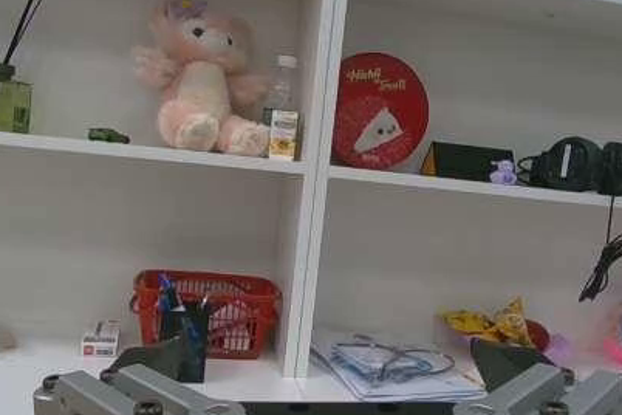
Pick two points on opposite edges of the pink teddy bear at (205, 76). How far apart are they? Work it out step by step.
Real size ≈ 20.2 cm
Opposite edges: (137, 75), (264, 78)
Size in pixels = √((264 − 137)² + (78 − 75)²) = 127 px
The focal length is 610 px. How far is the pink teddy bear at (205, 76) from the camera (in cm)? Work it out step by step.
Distance from the camera = focal length × real size / size in pixels = 610 × 20.2 / 127 = 97.0 cm
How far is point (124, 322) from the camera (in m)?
1.068
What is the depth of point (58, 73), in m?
1.009
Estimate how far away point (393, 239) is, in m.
1.157
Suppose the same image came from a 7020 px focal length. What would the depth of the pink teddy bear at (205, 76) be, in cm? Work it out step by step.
Distance from the camera = focal length × real size / size in pixels = 7020 × 20.2 / 127 = 1116.6 cm
